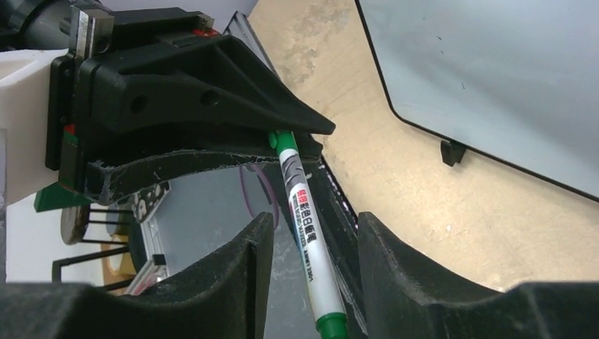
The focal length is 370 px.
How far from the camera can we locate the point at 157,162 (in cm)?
16.8

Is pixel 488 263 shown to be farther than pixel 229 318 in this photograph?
Yes

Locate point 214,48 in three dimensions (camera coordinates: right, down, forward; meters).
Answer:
(-0.043, -0.061, 0.189)

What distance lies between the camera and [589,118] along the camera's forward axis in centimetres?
23.7

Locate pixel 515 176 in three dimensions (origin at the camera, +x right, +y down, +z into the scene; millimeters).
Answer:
(217, 7, 353)

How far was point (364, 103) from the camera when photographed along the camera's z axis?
507 millimetres

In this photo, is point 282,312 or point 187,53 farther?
point 282,312

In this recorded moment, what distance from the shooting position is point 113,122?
13.6 cm

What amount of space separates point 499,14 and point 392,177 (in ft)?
0.820

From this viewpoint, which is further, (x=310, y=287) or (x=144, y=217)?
(x=144, y=217)

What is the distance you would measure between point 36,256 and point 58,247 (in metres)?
0.115

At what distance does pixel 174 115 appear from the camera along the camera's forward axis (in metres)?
0.155

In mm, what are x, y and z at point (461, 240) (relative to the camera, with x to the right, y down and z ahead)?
(175, 77, 385)

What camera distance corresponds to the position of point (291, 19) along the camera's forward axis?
2.129 ft

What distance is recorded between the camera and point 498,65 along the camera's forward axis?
26.5 cm

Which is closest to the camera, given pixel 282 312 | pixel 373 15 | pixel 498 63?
pixel 498 63

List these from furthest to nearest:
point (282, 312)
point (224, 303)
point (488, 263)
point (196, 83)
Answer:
point (282, 312) → point (488, 263) → point (196, 83) → point (224, 303)

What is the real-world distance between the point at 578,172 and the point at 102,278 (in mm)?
2407

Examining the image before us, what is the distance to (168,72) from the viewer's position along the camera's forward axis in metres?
0.159

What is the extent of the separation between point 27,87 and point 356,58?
45.7cm

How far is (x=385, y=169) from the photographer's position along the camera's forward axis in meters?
0.468

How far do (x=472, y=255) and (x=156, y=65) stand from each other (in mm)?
354

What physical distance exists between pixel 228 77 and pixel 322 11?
454 mm
